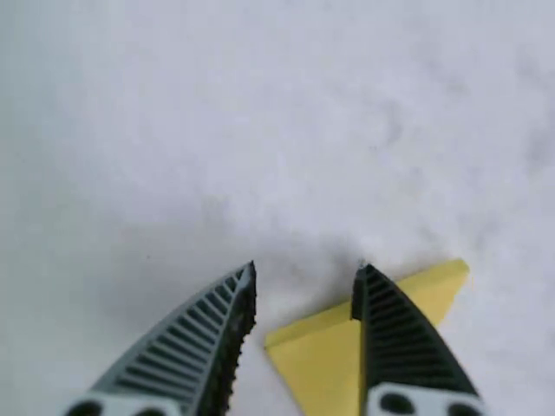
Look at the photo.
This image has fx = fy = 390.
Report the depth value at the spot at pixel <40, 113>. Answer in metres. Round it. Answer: 0.12 metres
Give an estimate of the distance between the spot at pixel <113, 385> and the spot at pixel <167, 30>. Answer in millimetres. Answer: 90 millimetres
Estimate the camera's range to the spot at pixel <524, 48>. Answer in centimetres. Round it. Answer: 11 centimetres
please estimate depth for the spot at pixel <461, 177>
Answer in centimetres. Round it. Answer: 12 centimetres
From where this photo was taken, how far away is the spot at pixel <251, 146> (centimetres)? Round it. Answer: 12 centimetres
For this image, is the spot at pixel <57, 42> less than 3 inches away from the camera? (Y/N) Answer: N
